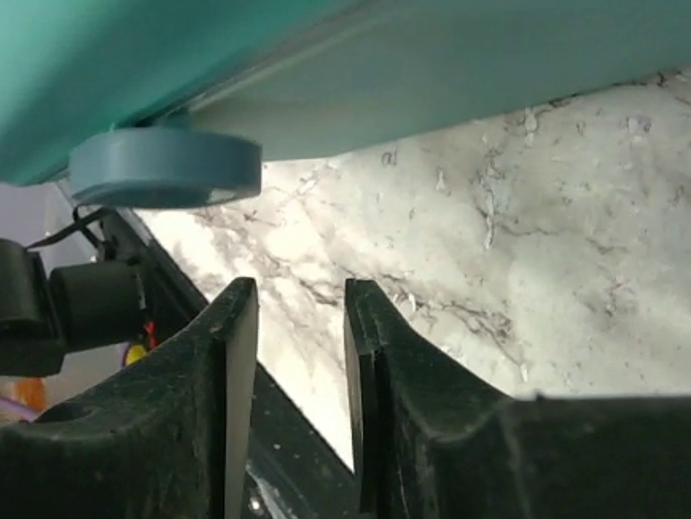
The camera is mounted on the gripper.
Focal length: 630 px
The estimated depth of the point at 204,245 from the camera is 39.3 centimeters.
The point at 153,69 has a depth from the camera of 8.6 centimeters.
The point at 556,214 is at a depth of 19.5 centimeters.
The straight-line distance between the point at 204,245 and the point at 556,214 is 25.1 centimeters.
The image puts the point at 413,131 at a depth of 21.7 centimeters.
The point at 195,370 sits 9.1 centimeters from the camera.
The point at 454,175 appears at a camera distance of 22.5 centimeters.
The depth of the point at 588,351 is 19.4 centimeters.
